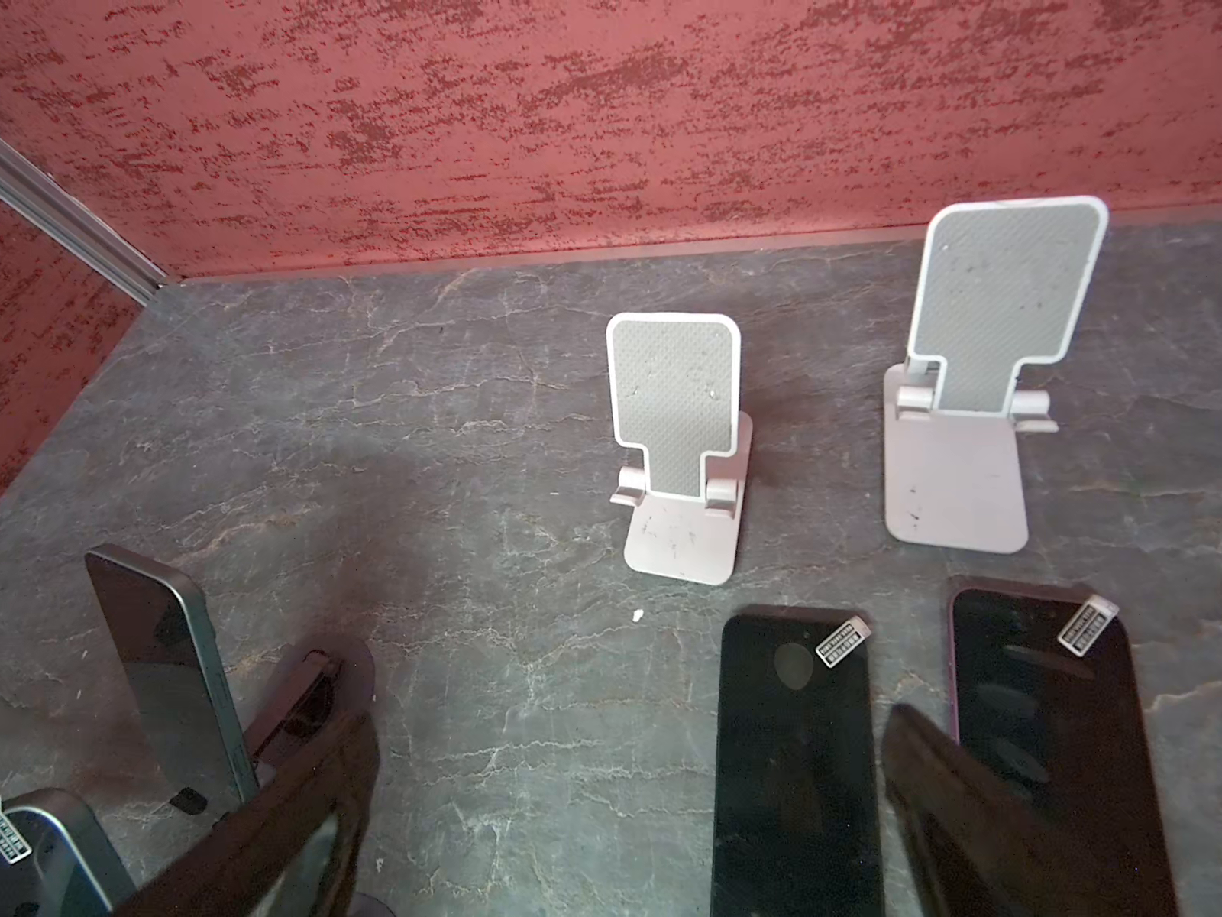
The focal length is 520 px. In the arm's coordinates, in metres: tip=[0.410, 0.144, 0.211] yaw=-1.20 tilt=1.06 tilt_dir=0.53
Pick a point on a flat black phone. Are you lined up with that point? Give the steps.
Flat black phone: at (793, 755)
Spot straight below the gripper: (725, 776)
Gap right in the image: about 0.034 m
Gap up in the image: about 0.007 m
Image right, in the arm's axes = (cos(yaw), sin(yaw)) = (cos(-1.20), sin(-1.20)) = (0.362, -0.932)
Image up, in the arm's axes = (-sin(yaw), cos(yaw)) = (0.932, 0.362)
Move = gap right * image right + gap up * image up = 0.034 * (0.362, -0.932) + 0.007 * (0.932, 0.362) = (0.019, -0.029) m
Goal = tip + move = (0.410, 0.144) + (0.019, -0.029) = (0.429, 0.115) m
Length of the move = sqrt(0.019^2 + (-0.029)^2) = 0.035 m
Lined up (within 0.02 m)? 0.035 >= 0.02, so no
